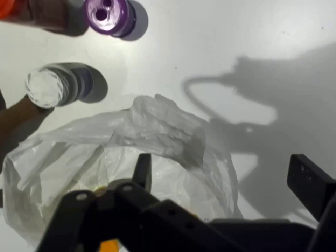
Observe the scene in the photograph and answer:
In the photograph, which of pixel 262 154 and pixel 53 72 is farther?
pixel 262 154

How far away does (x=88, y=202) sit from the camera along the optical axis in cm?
10.4

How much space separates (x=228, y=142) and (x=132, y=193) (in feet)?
0.863

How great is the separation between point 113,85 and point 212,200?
0.198 meters

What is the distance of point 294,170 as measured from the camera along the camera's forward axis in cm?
15.0

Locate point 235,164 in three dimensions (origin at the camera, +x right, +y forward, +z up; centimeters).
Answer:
(9.6, 36.3, -5.5)

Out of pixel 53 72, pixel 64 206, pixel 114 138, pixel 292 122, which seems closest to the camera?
pixel 64 206

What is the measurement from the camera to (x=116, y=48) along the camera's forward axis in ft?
1.070

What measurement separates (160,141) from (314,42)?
0.223m

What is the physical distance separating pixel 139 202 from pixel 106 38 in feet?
0.877

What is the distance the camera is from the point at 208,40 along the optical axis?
31.8 cm

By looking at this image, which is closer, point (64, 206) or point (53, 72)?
point (64, 206)

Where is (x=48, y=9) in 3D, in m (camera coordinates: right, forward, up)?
(-0.121, 0.263, 0.118)

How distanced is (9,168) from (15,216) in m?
0.062

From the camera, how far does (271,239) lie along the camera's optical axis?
0.086 metres

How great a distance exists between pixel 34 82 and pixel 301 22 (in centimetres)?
30.7

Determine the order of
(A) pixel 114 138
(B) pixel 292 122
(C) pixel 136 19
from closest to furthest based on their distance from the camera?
(A) pixel 114 138 < (C) pixel 136 19 < (B) pixel 292 122

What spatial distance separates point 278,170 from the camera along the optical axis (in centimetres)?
36.2

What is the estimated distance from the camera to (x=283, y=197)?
37.3 centimetres

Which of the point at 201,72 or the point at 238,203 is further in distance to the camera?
the point at 238,203

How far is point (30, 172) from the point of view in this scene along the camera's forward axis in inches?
12.56

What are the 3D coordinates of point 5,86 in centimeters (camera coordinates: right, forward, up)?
(-21.6, 34.7, 5.3)

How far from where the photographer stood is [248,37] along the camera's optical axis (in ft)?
1.030
